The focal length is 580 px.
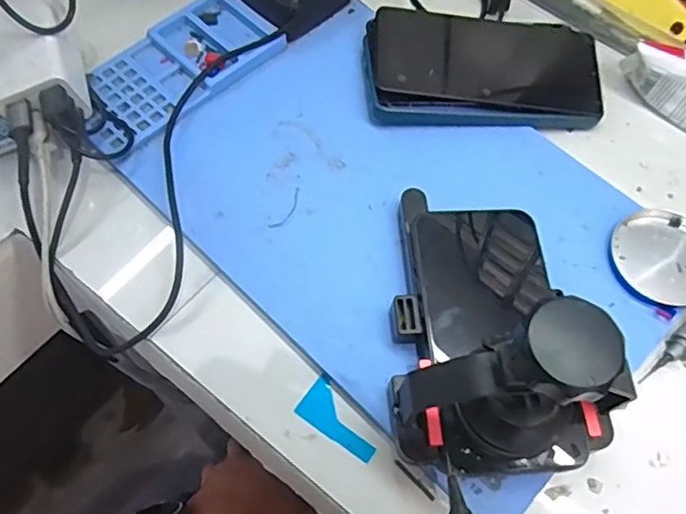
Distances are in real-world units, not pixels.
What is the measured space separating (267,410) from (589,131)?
292 millimetres

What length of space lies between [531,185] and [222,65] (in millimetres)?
220

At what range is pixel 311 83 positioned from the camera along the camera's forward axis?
0.413 meters

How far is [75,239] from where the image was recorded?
0.356m

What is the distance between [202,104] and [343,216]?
124 millimetres

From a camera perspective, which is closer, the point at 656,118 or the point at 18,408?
the point at 656,118

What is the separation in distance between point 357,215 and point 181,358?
0.447ft

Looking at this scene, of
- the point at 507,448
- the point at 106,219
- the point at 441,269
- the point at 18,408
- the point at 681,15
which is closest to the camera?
the point at 507,448

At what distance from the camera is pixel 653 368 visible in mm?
328

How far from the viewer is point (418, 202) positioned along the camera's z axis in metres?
0.350

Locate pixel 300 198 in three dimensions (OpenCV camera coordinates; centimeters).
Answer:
(-2.7, -3.6, 36.9)

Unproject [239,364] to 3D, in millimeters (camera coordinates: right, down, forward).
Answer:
(-58, 60, 321)

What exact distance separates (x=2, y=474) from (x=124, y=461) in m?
0.201

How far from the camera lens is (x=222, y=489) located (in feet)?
1.453

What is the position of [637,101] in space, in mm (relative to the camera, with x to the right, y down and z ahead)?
(212, -111, 433)

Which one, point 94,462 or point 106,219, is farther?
point 94,462

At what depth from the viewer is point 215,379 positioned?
31.8 centimetres

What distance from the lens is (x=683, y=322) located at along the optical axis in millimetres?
339

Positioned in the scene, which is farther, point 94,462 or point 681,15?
point 94,462

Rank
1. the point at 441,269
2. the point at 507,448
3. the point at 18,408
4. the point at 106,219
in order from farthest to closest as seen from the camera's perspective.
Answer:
1. the point at 18,408
2. the point at 106,219
3. the point at 441,269
4. the point at 507,448

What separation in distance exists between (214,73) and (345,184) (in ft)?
0.393

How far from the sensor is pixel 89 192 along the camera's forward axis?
0.372m

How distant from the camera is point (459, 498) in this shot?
9.74 inches
